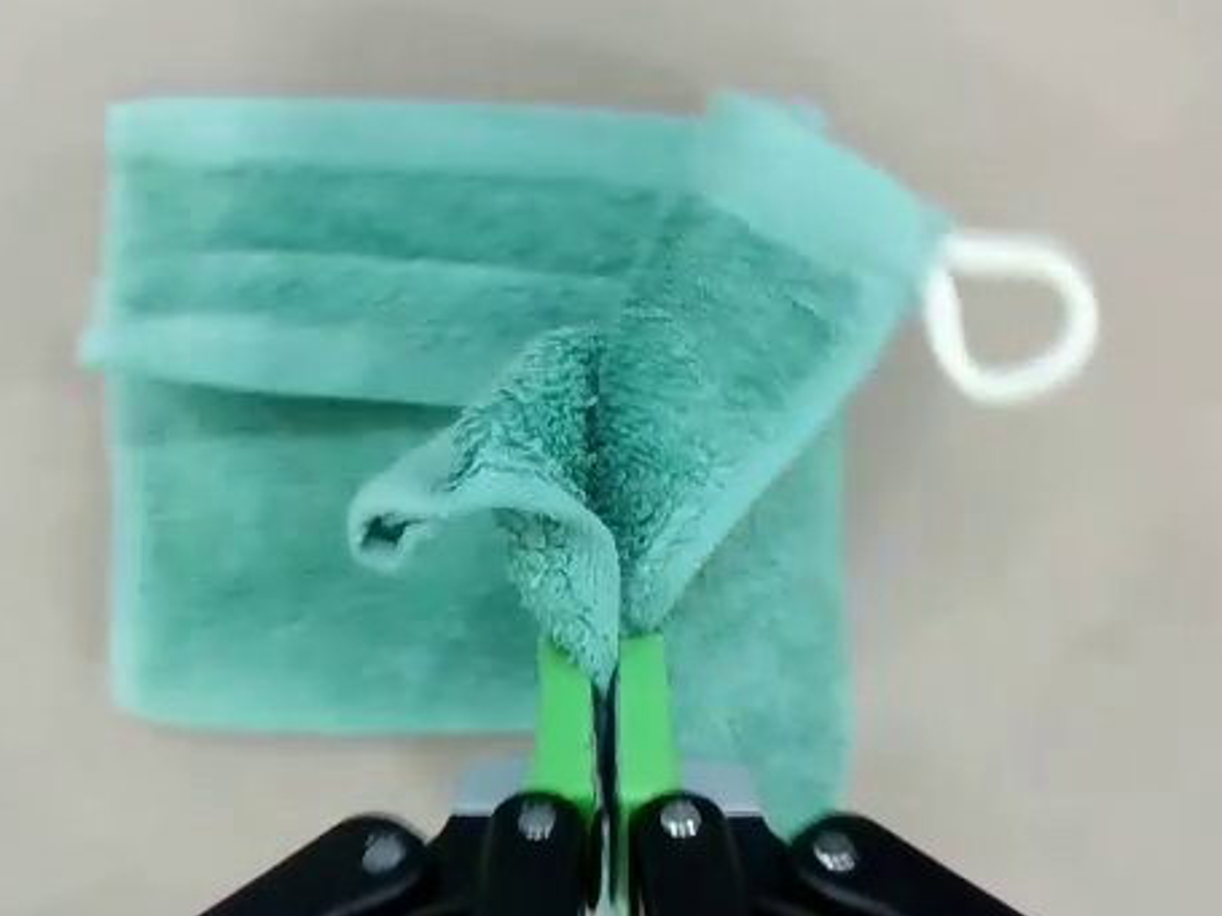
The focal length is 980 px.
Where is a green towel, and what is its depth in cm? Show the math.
Pixel: (353, 245)
Endpoints: (434, 728), (538, 111)
Size in pixels = √((538 - 434)² + (728 - 111)²) = 626 px
Physical size ≈ 16.9 cm
Depth = focal length × physical size / size in pixels = 980 × 16.9 / 626 = 26.5 cm
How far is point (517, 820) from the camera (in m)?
0.101
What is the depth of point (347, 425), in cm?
24.8
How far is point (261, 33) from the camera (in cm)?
23.9
